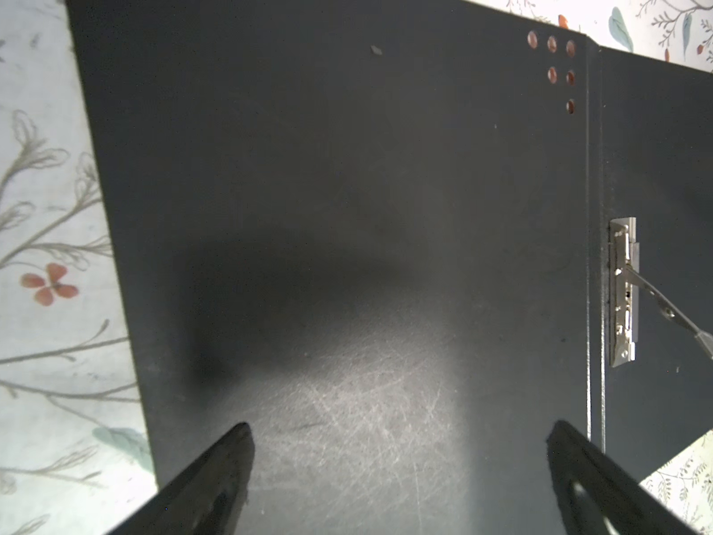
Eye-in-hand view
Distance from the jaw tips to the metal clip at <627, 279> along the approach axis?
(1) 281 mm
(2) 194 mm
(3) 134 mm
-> (3)
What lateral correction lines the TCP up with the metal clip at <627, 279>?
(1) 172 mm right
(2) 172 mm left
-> (1)
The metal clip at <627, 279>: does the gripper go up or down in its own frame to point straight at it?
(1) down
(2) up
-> (1)
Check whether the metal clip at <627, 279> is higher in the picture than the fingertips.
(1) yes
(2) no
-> (1)
